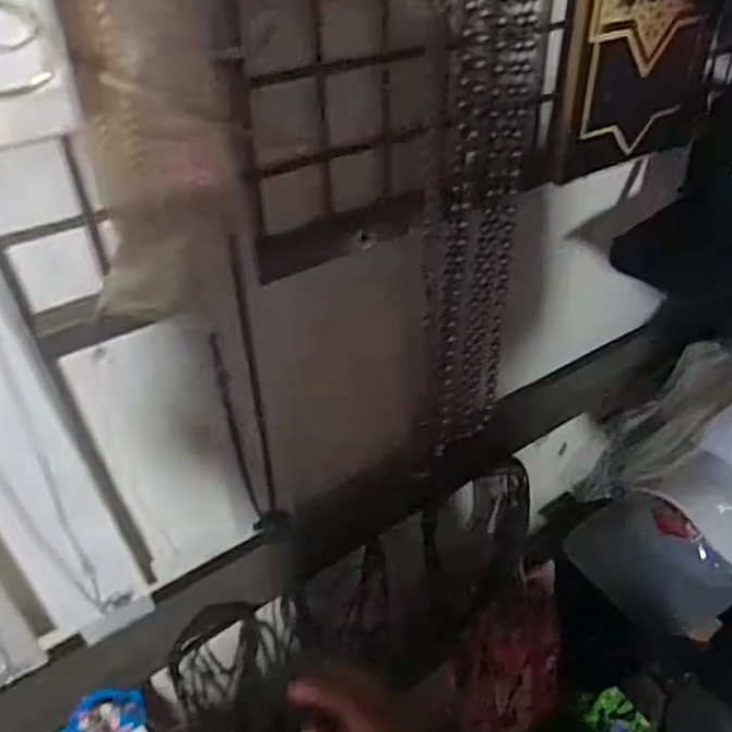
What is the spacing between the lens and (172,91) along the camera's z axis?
0.335m

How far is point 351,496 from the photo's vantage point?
0.506 m

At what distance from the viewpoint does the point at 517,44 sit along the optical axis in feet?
1.395

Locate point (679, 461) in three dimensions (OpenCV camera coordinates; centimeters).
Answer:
(23.5, 7.3, 49.9)

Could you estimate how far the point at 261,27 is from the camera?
0.352 metres

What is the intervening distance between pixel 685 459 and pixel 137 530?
1.238ft

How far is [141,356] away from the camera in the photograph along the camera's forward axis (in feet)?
1.286

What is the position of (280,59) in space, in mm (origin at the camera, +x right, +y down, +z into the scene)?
(-32, -128, 363)

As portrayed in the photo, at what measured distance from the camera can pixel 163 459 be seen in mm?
429

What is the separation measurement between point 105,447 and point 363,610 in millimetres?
240

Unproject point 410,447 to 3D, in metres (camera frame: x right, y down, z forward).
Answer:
(0.036, 0.064, 0.516)

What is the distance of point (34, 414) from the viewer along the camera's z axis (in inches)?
13.33

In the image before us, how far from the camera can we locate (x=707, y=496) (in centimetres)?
48.0

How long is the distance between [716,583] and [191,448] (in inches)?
19.57

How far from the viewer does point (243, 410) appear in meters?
0.426

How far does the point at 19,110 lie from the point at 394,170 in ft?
0.783
